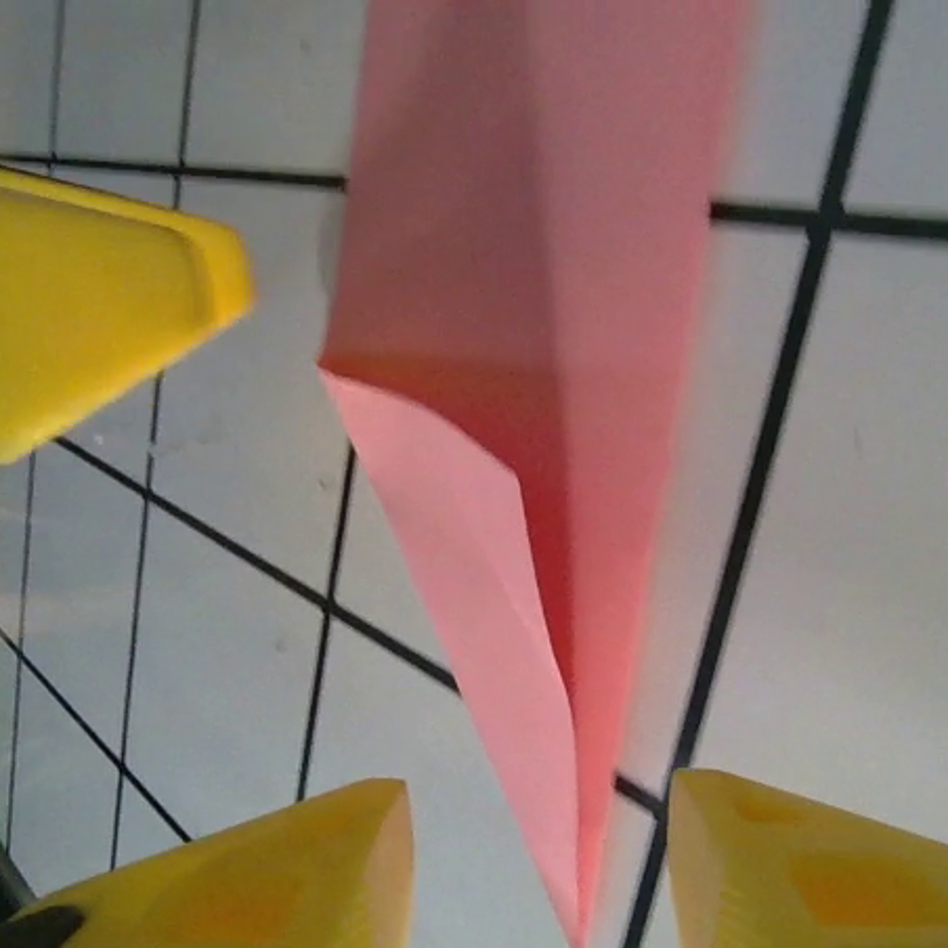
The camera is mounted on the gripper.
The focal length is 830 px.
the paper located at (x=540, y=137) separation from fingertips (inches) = 4.8
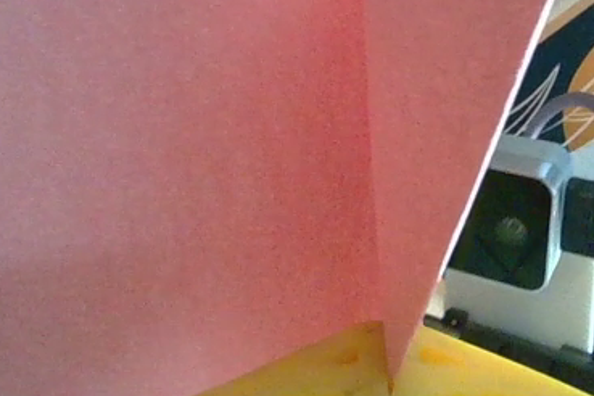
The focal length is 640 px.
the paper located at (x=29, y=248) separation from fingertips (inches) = 3.0
